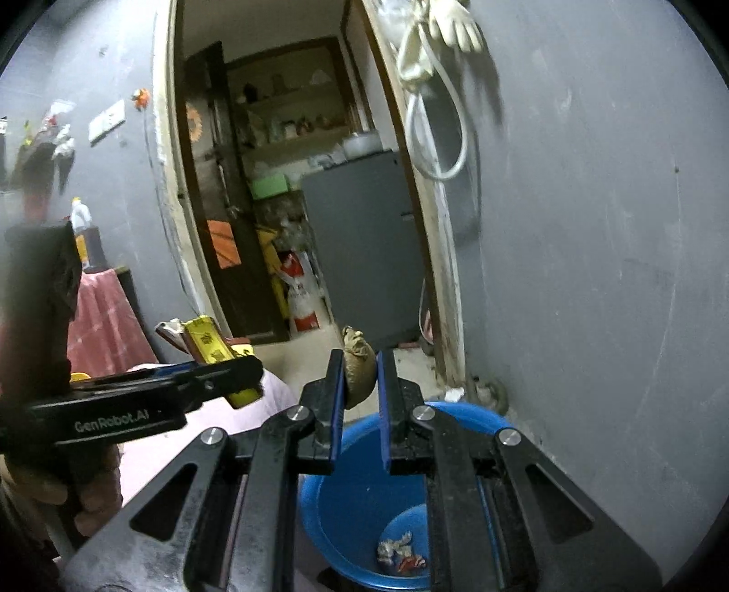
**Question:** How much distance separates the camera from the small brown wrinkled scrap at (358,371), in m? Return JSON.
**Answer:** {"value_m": 0.111}

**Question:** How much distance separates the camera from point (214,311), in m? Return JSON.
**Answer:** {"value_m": 0.756}

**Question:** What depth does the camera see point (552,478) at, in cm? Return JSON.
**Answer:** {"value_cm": 4.6}

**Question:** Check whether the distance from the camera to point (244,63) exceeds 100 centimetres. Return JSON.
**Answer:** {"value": true}

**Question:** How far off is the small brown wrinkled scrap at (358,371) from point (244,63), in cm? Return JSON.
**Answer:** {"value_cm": 242.0}

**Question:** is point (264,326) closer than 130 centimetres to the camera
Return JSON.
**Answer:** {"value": false}

